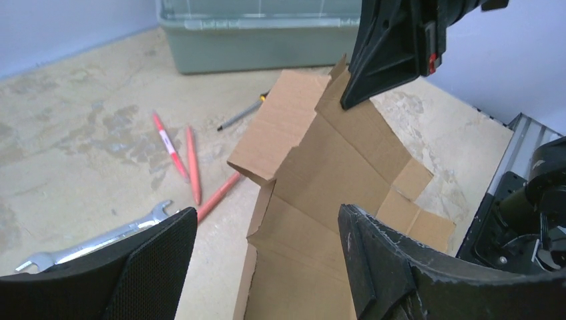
Prompt: Is the surface at (x=278, y=209) nearer to the camera than the surface at (x=51, y=258), or the other way round? Answer in a sentence.
Response: Of the surface at (x=51, y=258) and the surface at (x=278, y=209), the shallower in depth is the surface at (x=278, y=209).

Prompt: I'm wondering how far the surface at (x=88, y=56) is from the surface at (x=278, y=209). Answer in a sentence.
Response: The segment joining the surface at (x=278, y=209) and the surface at (x=88, y=56) has a length of 51.3 cm.

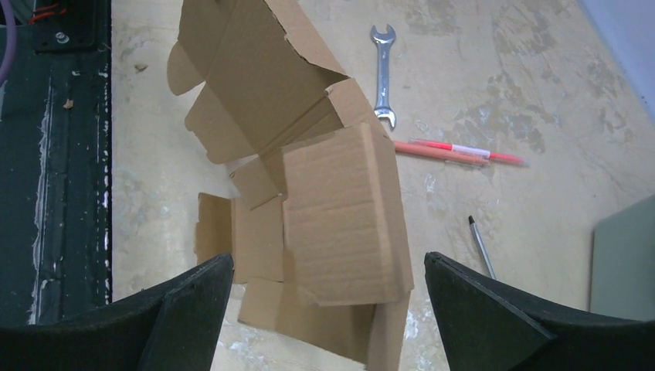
Prompt: Is the surface at (x=313, y=204) nearer to the camera than the surface at (x=174, y=336), or the other way round? Answer in a sentence.
Response: Of the surface at (x=174, y=336) and the surface at (x=313, y=204), the shallower in depth is the surface at (x=174, y=336).

Prompt: I'm wondering how far the surface at (x=197, y=158) is from the surface at (x=526, y=116). Answer in a sentence.
Response: The segment joining the surface at (x=526, y=116) and the surface at (x=197, y=158) has a length of 42.6 cm.

